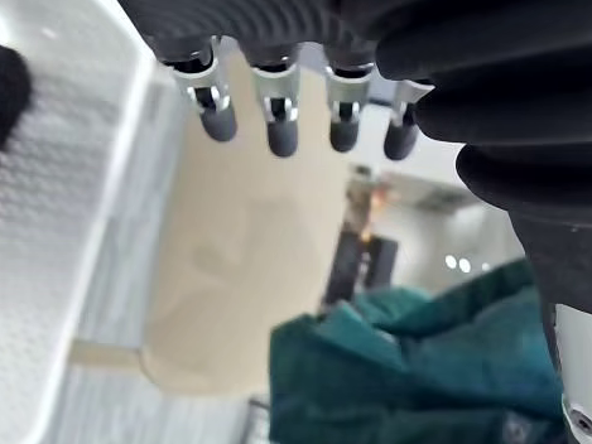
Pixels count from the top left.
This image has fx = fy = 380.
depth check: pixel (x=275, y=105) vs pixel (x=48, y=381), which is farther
pixel (x=48, y=381)
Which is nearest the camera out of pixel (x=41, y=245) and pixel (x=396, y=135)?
pixel (x=396, y=135)
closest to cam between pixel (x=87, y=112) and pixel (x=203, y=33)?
pixel (x=203, y=33)
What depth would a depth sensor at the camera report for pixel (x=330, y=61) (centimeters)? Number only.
13.1
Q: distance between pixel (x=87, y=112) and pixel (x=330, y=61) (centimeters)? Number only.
28.6
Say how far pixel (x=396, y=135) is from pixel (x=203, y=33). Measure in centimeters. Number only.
10.0
